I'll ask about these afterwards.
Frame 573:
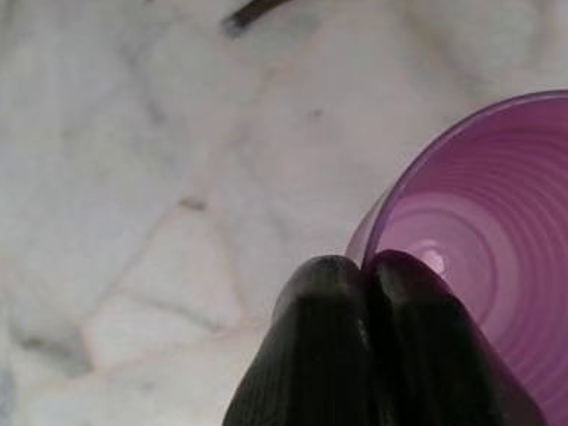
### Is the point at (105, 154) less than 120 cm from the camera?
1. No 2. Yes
2. Yes

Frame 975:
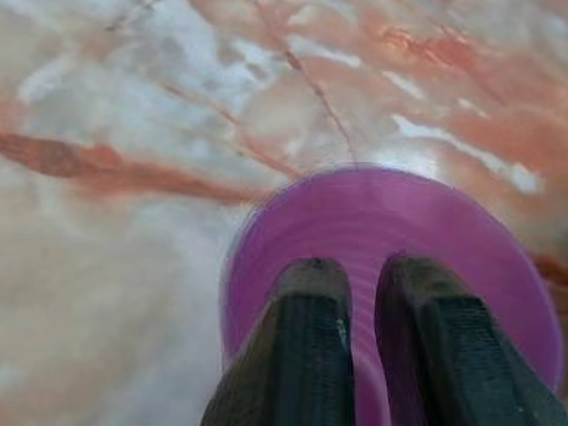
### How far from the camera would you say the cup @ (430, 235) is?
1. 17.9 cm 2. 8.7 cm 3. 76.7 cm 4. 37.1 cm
1. 17.9 cm

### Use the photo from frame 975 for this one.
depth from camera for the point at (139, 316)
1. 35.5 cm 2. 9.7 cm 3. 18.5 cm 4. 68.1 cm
3. 18.5 cm

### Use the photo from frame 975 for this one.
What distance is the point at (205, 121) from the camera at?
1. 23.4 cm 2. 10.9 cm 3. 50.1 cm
1. 23.4 cm

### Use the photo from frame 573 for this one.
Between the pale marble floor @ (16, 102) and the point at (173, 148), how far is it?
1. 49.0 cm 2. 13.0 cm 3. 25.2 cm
3. 25.2 cm

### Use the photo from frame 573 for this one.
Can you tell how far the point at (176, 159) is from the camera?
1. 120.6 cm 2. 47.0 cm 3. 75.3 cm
3. 75.3 cm

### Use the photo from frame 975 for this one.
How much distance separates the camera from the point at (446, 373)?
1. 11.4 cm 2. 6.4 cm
2. 6.4 cm

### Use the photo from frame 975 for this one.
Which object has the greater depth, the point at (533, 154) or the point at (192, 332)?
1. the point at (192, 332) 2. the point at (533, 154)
2. the point at (533, 154)

